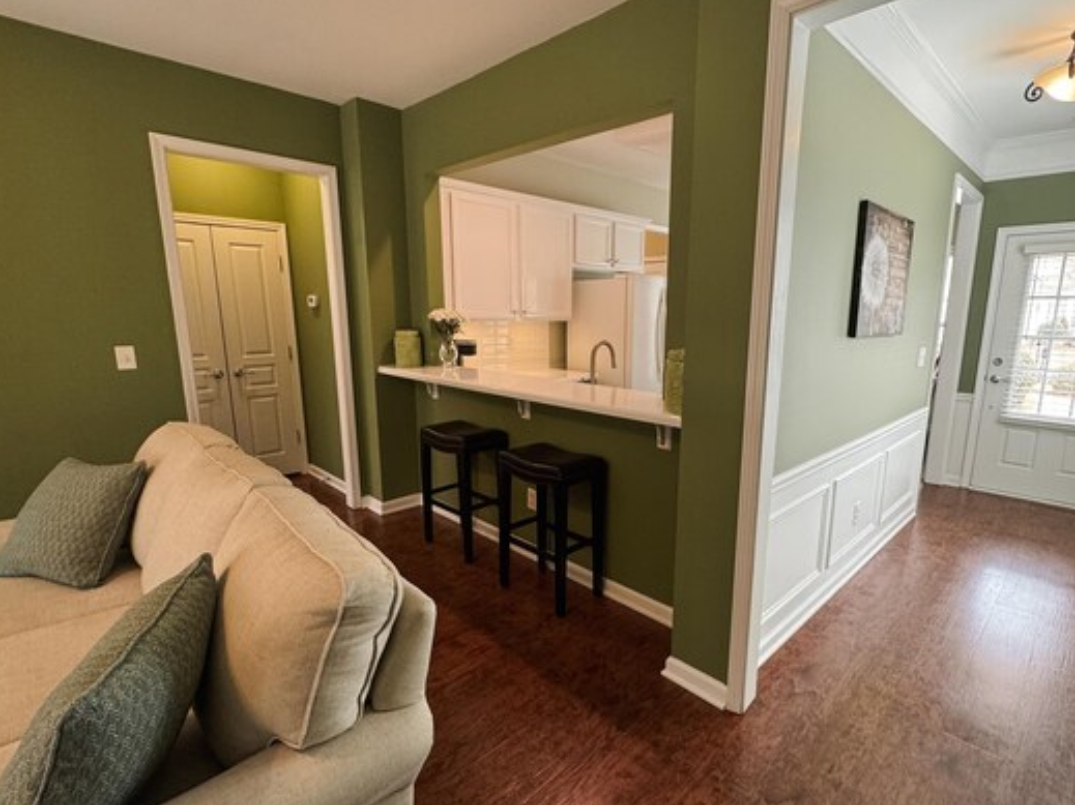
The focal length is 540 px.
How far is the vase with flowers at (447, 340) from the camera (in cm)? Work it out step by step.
Opposite edges: (441, 307), (457, 366)
True size: about 38.6 cm
Size in pixels = sqrt((457 - 441)^2 + (366 - 307)^2) = 61 px
Depth = focal length * true size / size in pixels = 540 * 38.6 / 61 = 341.7 cm
